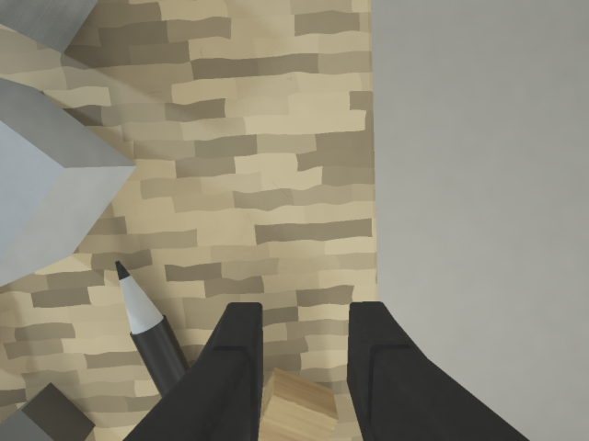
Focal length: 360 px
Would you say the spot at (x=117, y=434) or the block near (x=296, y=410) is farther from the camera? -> The spot at (x=117, y=434).
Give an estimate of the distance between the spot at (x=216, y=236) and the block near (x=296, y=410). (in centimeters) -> 9.7 centimeters.
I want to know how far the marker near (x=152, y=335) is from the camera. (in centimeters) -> 17.6 centimeters.
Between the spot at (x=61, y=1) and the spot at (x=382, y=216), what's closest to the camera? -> The spot at (x=61, y=1).
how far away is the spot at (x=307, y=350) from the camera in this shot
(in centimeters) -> 19.9 centimeters.
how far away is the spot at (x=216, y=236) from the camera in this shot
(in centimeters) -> 18.7 centimeters.
